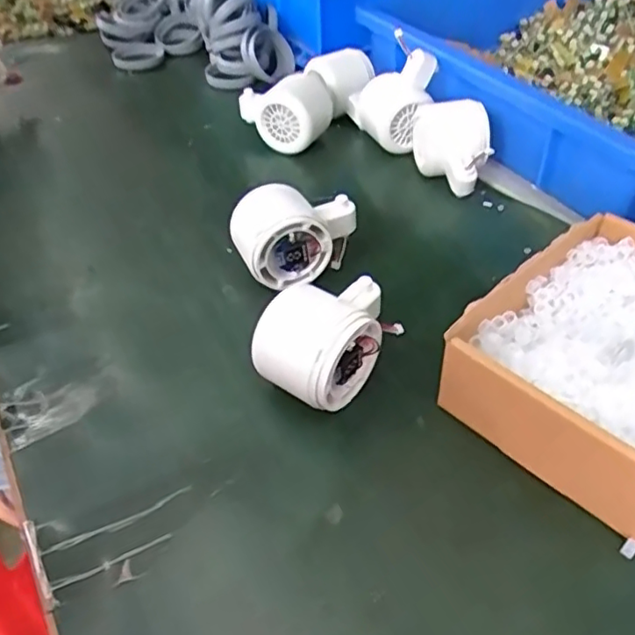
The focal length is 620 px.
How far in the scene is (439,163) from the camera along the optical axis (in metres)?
0.52

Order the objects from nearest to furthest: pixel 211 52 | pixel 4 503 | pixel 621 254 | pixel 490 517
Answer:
1. pixel 490 517
2. pixel 621 254
3. pixel 211 52
4. pixel 4 503

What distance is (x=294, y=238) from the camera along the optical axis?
0.40 m

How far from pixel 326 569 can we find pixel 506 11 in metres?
0.73

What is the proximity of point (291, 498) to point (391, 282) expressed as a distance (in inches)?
6.97

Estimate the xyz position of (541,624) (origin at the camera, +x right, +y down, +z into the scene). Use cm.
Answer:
(9.6, 13.1, 26.5)

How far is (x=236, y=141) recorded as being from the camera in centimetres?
61.3

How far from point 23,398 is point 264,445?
143mm

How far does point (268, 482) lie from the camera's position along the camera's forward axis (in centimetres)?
31.4

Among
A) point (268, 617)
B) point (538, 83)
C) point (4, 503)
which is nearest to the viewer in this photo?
point (268, 617)

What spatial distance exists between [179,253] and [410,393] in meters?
0.20

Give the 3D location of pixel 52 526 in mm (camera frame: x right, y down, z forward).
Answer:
(-127, 100, 296)

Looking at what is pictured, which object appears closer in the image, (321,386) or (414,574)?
(414,574)

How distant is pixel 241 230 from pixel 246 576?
23.4 centimetres

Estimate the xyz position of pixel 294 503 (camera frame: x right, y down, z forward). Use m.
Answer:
(-0.011, 0.092, 0.307)

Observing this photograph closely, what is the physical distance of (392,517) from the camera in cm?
30.1

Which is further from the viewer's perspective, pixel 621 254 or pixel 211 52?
pixel 211 52

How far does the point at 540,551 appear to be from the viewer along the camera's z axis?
0.29 metres

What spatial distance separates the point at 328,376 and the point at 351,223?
0.15 metres

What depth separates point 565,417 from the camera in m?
0.28

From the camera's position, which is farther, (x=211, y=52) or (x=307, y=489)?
(x=211, y=52)

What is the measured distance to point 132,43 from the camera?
736mm

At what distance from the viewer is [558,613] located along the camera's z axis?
268 millimetres
